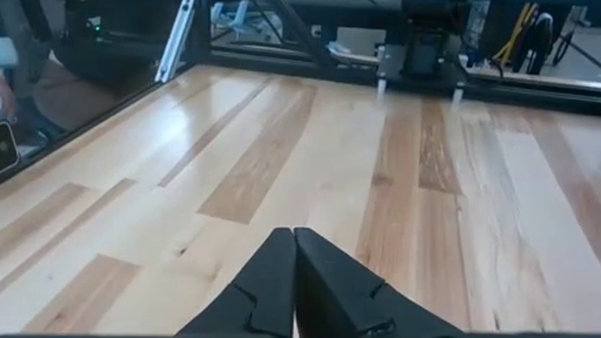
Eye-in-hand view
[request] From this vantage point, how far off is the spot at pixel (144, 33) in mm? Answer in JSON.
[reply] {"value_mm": 818}
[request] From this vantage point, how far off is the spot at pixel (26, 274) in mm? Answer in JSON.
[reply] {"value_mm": 285}
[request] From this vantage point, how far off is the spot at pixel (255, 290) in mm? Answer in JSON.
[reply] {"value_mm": 70}
